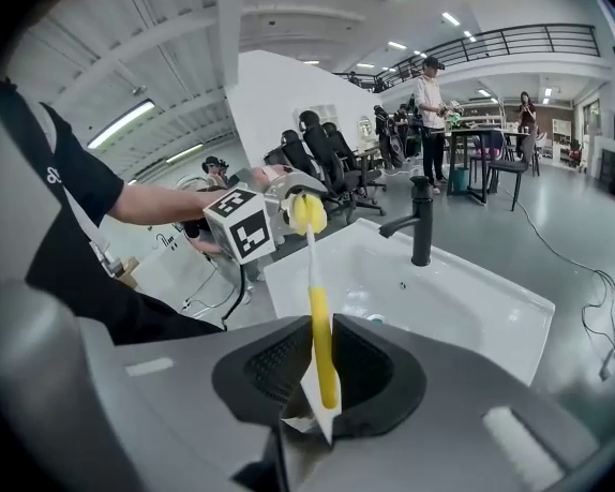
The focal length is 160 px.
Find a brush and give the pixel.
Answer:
(319,324)

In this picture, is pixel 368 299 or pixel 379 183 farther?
pixel 379 183

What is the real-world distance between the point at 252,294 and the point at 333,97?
4.455 metres

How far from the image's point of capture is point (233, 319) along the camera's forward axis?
53.42 inches

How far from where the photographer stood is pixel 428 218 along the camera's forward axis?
251 mm

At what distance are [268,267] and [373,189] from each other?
2.335 m

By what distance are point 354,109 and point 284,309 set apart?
15.911 feet

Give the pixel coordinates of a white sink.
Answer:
[482,302]

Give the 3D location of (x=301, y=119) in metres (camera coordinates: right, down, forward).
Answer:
(-0.076, -1.126, 1.206)

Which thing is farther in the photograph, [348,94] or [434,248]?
[348,94]

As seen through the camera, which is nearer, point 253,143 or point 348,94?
point 253,143

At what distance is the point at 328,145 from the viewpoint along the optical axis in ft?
3.951

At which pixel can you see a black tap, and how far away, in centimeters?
(419, 222), 26.2 centimeters

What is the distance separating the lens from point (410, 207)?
1490 mm

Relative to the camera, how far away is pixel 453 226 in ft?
3.277

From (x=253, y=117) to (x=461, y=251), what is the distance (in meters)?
3.531

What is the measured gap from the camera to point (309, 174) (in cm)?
187.4

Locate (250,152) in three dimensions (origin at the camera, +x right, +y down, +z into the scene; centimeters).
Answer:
(-104.1, -162.2, 253.0)

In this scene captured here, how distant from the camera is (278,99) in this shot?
255.9 cm

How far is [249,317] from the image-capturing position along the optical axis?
133.2 cm
